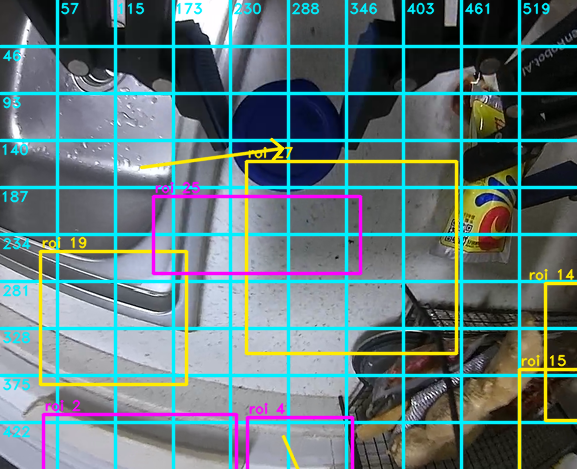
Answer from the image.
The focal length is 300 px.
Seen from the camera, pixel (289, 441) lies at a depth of 21.1 cm.
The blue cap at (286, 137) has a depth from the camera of 10.2 cm.
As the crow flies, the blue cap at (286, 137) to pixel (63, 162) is 37.7 cm.
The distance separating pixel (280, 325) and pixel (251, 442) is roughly 11.1 cm.
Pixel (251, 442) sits 20.3 cm from the camera.
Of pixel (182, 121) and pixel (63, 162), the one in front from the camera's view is pixel (182, 121).
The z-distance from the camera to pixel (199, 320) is 21.0 cm.
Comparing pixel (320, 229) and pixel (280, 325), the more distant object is pixel (280, 325).
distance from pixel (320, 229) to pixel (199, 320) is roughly 11.5 cm
